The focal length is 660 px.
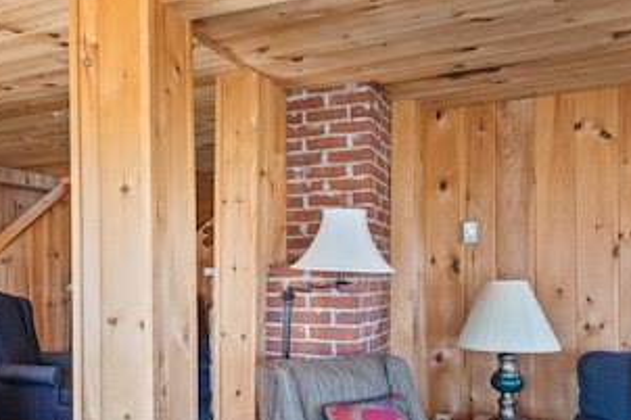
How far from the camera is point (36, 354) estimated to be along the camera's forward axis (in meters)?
4.31

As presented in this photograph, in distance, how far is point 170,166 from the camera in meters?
1.92

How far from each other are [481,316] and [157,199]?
170 centimetres

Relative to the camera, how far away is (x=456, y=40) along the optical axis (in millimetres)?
2612

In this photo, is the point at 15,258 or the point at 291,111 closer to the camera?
the point at 291,111

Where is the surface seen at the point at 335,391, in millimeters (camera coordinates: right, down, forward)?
(65, 648, 2314)

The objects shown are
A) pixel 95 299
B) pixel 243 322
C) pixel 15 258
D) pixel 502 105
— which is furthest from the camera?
pixel 15 258

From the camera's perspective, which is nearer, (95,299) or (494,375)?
(95,299)

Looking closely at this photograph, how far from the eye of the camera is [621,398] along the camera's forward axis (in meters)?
2.97

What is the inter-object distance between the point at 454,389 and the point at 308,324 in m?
1.10

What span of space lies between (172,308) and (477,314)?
62.7 inches

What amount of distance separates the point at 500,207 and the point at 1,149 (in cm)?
344

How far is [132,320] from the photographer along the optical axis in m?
1.78

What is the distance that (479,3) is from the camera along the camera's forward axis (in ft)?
7.36

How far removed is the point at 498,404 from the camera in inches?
132

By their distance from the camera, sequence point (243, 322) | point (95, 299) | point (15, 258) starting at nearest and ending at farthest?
1. point (95, 299)
2. point (243, 322)
3. point (15, 258)

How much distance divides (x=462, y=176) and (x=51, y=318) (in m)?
3.32

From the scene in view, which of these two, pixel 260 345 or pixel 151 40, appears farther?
pixel 260 345

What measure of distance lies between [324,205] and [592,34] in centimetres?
120

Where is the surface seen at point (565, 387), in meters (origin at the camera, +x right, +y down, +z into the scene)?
(1.19, 0.87, 3.33)

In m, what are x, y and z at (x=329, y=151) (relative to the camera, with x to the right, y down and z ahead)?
(0.05, -0.26, 3.07)

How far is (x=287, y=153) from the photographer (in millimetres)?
3104

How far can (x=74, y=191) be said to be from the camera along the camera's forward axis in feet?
6.16
